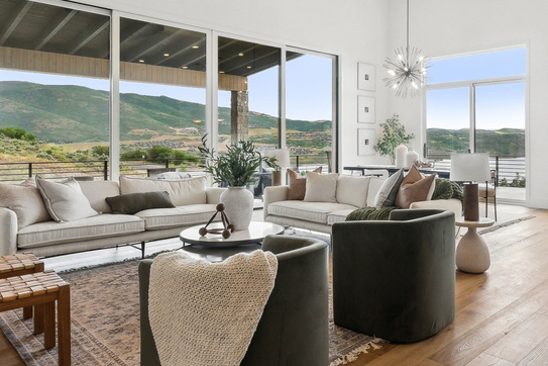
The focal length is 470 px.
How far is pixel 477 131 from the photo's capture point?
26.4ft

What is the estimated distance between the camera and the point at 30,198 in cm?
426

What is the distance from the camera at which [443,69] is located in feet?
27.6

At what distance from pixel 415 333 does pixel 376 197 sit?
2097mm

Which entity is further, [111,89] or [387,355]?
[111,89]

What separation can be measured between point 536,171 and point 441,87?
8.00ft

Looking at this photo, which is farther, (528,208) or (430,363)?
(528,208)

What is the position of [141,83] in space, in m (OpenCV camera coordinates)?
(-1.62, -1.28, 6.20)

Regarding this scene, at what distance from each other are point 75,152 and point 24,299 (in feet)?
12.0

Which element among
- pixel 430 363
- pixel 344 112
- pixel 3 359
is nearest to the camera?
pixel 430 363

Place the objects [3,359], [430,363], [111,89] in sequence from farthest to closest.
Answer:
[111,89], [3,359], [430,363]

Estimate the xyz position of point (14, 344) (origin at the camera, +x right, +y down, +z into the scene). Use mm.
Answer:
(-1346, 840, 2885)

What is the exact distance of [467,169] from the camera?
191 inches

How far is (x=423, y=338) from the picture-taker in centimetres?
253

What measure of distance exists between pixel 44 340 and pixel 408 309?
192cm

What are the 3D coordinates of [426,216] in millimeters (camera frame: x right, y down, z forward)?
(866, 190, 2560)

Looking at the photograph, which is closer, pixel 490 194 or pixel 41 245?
pixel 41 245

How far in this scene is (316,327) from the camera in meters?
1.95

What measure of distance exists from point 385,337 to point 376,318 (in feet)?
0.33

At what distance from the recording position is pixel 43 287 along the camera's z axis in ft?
8.29

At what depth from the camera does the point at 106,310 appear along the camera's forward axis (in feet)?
10.7

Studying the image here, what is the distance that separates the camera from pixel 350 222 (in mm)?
2665

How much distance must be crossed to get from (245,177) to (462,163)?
98.8 inches
